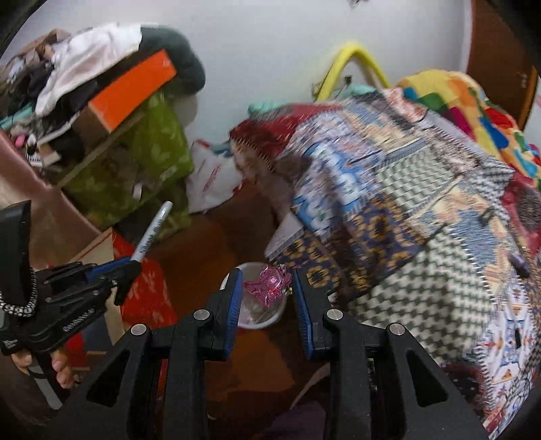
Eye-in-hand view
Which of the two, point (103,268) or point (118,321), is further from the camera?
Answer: Point (118,321)
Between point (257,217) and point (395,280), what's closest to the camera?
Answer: Point (395,280)
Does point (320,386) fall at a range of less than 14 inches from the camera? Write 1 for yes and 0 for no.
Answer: 0
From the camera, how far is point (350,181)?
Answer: 11.9 inches
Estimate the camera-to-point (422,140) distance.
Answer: 13.4 inches
